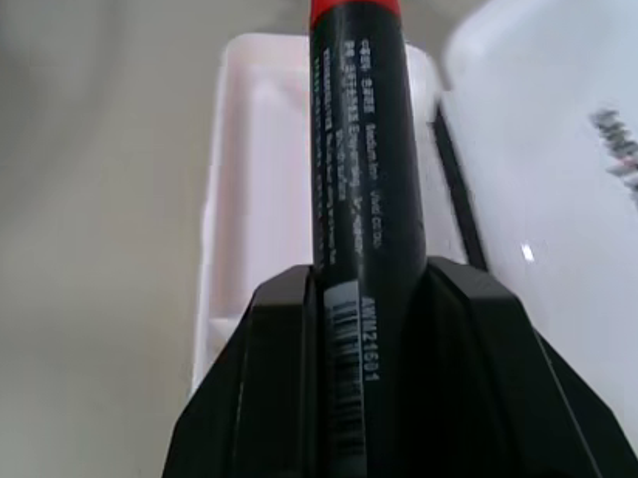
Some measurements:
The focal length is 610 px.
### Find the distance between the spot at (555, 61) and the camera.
8.4 in.

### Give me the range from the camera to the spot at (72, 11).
11.4 in.

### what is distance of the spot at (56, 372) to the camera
7.0 in.

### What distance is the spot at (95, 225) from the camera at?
8.3 in.

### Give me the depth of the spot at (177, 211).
8.5 in.

